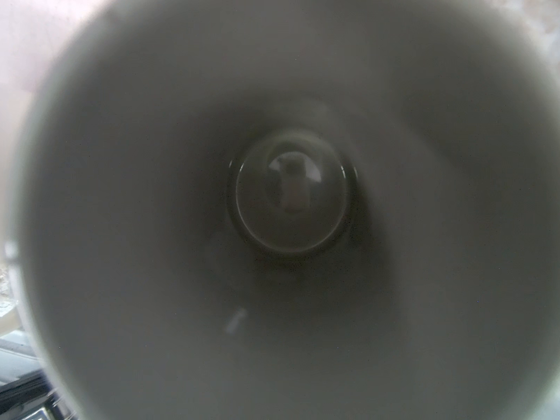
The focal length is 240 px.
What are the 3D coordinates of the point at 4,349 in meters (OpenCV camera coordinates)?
(-0.216, 0.103, 0.185)

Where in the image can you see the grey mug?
(146, 254)

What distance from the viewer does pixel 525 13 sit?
12.2cm

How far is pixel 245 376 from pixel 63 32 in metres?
0.195

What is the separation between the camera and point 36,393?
16.4 centimetres

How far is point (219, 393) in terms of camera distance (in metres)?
0.064

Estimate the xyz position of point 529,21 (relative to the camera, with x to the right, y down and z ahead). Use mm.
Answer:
(131, -93, 123)

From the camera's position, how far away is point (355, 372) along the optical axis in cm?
6.1

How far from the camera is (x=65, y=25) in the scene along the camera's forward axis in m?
0.136

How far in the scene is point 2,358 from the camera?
187 millimetres

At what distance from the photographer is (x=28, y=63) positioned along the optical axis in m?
0.141

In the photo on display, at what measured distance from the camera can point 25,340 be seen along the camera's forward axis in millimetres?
182

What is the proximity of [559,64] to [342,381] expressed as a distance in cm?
18.7
